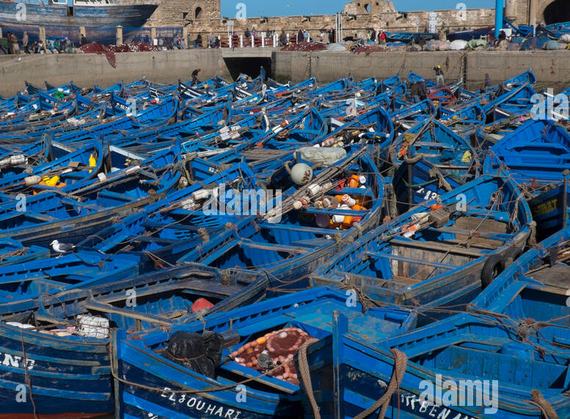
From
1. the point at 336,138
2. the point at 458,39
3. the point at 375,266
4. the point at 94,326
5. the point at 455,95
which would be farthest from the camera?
the point at 458,39

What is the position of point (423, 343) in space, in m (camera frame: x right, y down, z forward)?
(1.37, 1.33, 7.40)

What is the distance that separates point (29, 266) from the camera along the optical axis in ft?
33.9

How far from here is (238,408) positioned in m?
7.27

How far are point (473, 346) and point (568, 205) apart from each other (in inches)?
242

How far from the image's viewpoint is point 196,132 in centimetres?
2200

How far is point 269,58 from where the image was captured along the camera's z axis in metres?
43.2

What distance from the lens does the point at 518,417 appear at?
6190 mm

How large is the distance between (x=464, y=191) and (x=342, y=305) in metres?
5.08

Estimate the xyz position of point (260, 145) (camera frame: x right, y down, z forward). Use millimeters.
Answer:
(-652, -1694, 19809)

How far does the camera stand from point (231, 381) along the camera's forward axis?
25.2 ft

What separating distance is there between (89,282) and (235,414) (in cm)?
335

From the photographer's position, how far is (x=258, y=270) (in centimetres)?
984

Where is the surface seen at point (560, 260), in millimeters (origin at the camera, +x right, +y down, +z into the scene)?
(3812, 719, 10516)

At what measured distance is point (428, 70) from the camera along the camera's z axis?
36333 millimetres

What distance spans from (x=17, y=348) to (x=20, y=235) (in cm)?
434

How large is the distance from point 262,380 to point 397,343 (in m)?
1.42

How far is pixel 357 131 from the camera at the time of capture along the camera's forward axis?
751 inches

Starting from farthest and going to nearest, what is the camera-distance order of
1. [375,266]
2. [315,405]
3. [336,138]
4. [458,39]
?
[458,39] > [336,138] > [375,266] > [315,405]

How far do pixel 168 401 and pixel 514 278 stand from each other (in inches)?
191

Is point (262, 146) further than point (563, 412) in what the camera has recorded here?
Yes

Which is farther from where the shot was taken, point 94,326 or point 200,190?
point 200,190

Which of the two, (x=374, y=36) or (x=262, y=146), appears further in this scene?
(x=374, y=36)
